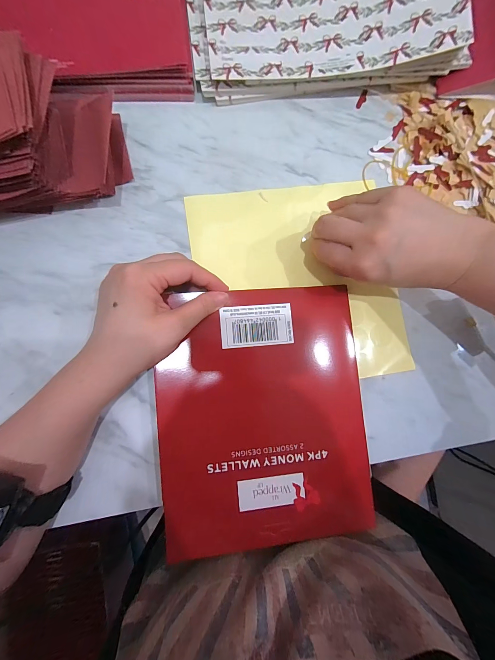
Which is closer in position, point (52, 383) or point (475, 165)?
point (52, 383)

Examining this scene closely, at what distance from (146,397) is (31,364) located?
0.109m

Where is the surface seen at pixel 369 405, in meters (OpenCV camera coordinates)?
(0.125, 0.077, 0.277)

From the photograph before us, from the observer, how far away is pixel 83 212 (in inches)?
10.83

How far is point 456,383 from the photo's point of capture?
0.289 meters

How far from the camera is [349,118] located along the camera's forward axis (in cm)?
31.2

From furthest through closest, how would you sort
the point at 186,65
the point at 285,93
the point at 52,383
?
the point at 285,93 > the point at 186,65 > the point at 52,383

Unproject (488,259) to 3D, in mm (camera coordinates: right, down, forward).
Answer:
(180, -52, 201)

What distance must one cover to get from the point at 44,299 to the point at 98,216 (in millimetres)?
97

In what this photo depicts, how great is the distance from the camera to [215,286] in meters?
0.244

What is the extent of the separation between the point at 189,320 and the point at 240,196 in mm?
155

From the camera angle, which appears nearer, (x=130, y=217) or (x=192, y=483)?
(x=192, y=483)

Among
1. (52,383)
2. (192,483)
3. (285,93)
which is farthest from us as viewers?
(285,93)

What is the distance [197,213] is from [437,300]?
0.905 feet

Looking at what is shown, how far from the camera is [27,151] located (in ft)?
0.660

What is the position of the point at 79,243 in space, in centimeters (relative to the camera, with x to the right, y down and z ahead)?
(-16.8, -8.7, 27.0)

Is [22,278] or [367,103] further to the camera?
[367,103]

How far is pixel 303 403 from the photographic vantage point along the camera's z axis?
262 millimetres

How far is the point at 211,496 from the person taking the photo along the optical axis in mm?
244

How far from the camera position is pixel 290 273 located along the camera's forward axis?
288 millimetres

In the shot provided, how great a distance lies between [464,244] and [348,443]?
19.4 cm

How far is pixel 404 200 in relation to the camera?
0.204 m

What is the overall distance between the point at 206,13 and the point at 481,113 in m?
0.328
